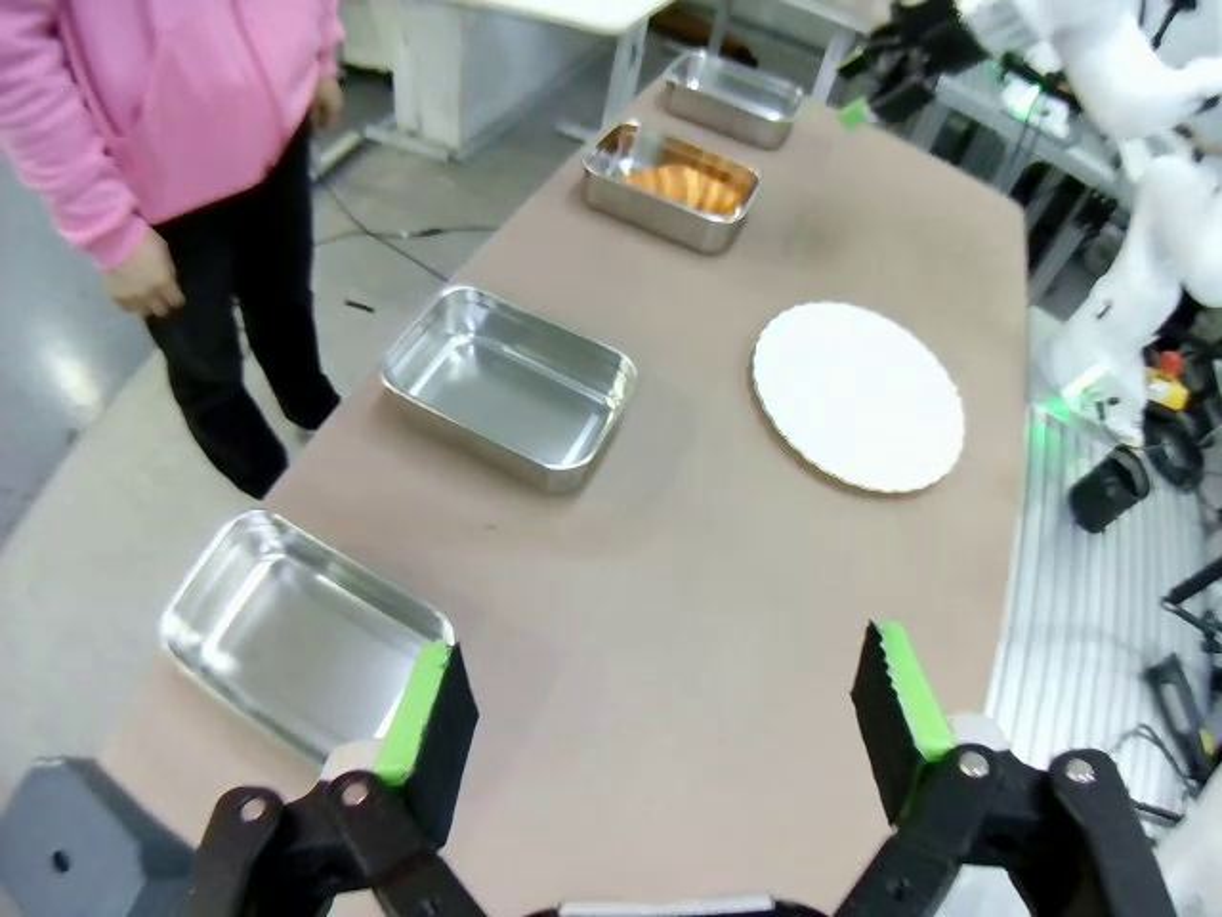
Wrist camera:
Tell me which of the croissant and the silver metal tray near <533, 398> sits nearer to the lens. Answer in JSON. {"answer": "silver metal tray"}
